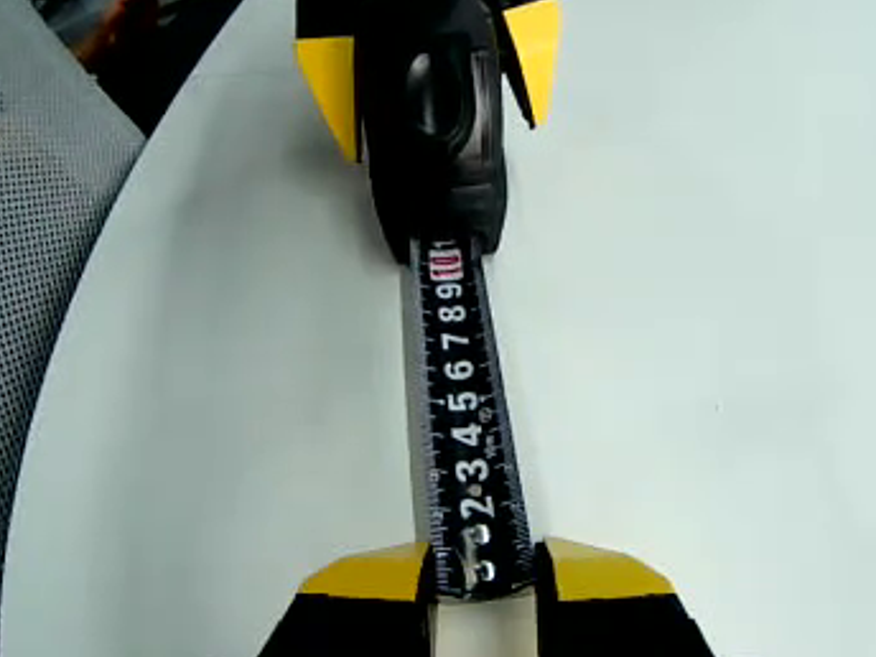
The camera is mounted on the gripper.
Prompt: Find the true width of the tape measure seen at (x=469, y=462). Answer in cm.
Response: ~2 centimeters.

Prompt: Give the depth of the tape measure seen at (x=469, y=462) relative to the camera. Answer in cm.
Response: ~13 centimeters.

